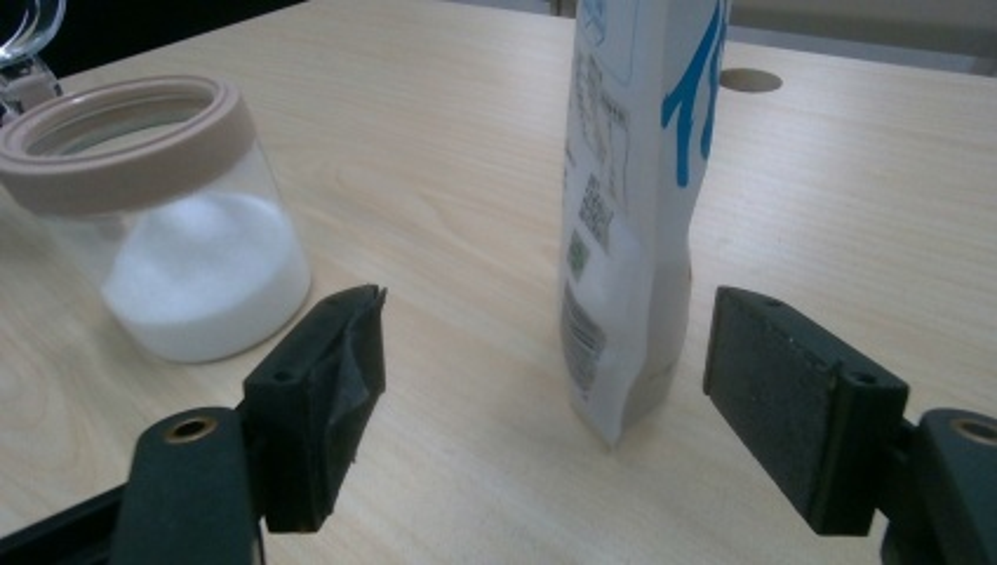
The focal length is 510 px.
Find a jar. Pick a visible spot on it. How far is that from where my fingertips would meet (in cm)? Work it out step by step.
Where the fingertips would meet: at (537, 312), depth ≈ 11.2 cm
Jar: at (132, 161), depth ≈ 15.5 cm
Forward = object depth - fingertip depth = 15.5 - 11.2 = 4.3 cm
Right of the fingertips ≈ -12.0 cm
Down from the fingertips ≈ -4.3 cm
Distance = sqrt(forward^2 + right^2 + down^2) = sqrt(4.3^2 + (-12.0)^2 + (-4.3)^2) = 13.5 cm
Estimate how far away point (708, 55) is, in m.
0.099
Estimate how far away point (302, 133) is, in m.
0.371
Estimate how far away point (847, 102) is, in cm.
35.2
